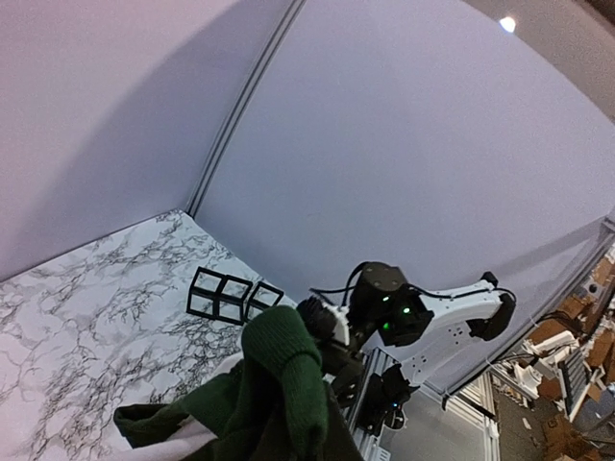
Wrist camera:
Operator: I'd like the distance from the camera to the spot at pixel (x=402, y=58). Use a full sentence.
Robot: Looking through the camera, the spot at pixel (x=402, y=58) is about 0.706 m away.
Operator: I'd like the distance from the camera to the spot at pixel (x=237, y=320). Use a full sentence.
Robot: Looking through the camera, the spot at pixel (x=237, y=320) is about 0.747 m away.
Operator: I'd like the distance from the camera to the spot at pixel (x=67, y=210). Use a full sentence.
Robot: Looking through the camera, the spot at pixel (x=67, y=210) is about 0.549 m away.
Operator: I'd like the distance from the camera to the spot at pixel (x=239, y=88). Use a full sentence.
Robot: Looking through the camera, the spot at pixel (x=239, y=88) is about 0.837 m away.
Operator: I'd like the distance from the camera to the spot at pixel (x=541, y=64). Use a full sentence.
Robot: Looking through the camera, the spot at pixel (x=541, y=64) is about 0.579 m away.
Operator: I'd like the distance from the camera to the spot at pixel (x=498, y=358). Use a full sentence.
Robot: Looking through the camera, the spot at pixel (x=498, y=358) is about 0.793 m away.
